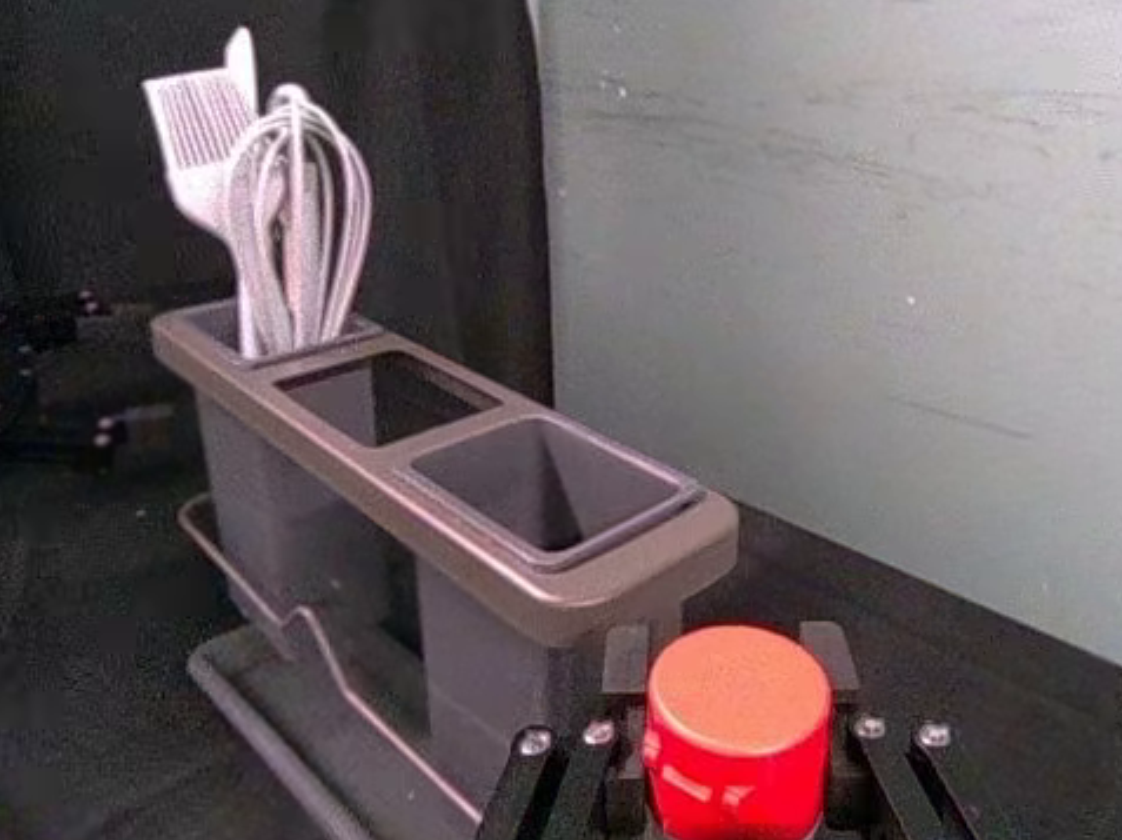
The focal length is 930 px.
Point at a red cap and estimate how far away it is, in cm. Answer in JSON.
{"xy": [739, 697], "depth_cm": 12.9}
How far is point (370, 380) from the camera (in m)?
0.312
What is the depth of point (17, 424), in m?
0.382
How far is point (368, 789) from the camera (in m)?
0.332
